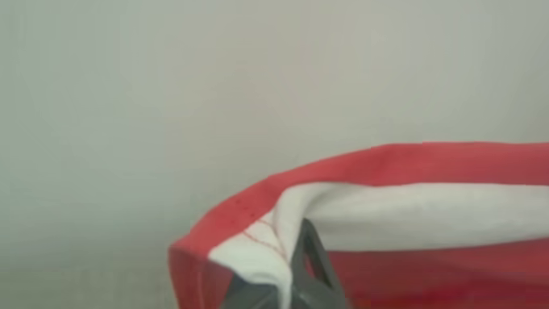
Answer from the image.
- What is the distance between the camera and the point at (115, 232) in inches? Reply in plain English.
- The distance from the camera to the point at (115, 232) is 17 inches.
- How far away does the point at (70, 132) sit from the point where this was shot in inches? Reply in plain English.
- Looking through the camera, the point at (70, 132) is about 15 inches away.
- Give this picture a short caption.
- Gripper at a piece of fabric
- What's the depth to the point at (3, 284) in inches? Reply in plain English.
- The point at (3, 284) has a depth from the camera of 9 inches.
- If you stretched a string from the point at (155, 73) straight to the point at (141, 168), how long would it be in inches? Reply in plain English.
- distance from the point at (155, 73) to the point at (141, 168) is roughly 4 inches
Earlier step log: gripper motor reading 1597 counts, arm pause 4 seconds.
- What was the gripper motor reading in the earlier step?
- The gripper motor reading was 1597 counts.
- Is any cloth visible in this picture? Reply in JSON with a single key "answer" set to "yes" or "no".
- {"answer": "yes"}
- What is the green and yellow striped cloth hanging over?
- The cloth is actually red and white.
